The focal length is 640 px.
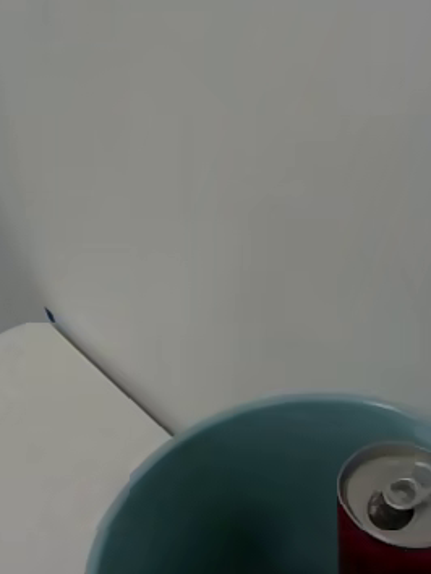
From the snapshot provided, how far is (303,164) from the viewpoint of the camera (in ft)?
1.063

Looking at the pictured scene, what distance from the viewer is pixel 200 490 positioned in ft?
0.992

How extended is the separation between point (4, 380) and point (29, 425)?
97 millimetres

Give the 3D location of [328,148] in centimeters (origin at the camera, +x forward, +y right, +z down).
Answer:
(30.5, 5.4, -6.7)

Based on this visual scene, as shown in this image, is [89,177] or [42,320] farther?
[42,320]

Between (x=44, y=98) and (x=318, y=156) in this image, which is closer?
(x=318, y=156)

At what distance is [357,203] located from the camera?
0.305 m

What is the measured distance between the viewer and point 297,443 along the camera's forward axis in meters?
0.307

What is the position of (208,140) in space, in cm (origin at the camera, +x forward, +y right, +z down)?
(38.7, -0.5, -9.1)

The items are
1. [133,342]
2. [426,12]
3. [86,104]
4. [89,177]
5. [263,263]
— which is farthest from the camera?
[133,342]

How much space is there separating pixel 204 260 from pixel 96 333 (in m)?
0.301

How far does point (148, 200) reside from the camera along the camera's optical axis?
1.592ft

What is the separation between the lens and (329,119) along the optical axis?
0.295 m

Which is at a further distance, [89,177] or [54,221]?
[54,221]

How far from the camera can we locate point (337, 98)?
0.286 meters

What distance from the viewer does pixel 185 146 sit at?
410mm

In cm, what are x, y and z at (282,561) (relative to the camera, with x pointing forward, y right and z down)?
(33.7, 3.4, 13.8)

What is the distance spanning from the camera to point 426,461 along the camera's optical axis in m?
0.278

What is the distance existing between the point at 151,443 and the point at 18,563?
152mm

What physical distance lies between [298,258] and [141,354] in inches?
11.93

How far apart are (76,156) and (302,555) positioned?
384 millimetres

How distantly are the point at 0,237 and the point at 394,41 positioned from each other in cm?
77.6

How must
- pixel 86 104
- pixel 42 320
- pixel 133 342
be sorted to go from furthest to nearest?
pixel 42 320 → pixel 133 342 → pixel 86 104
